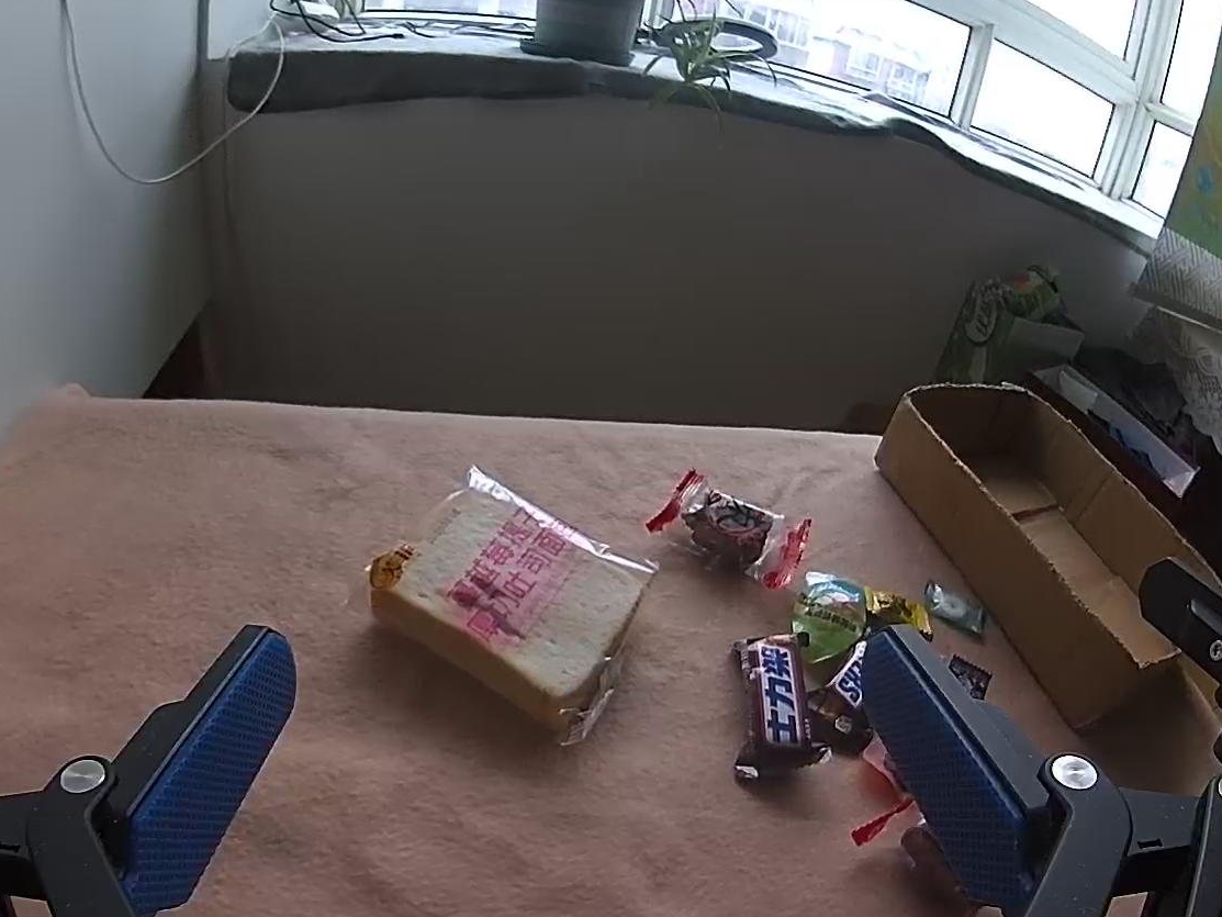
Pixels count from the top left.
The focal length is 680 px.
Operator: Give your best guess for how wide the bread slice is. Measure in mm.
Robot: 106 mm
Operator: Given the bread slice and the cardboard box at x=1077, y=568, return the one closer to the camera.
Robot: The bread slice
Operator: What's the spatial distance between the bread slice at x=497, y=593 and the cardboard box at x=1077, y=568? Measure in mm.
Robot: 416 mm
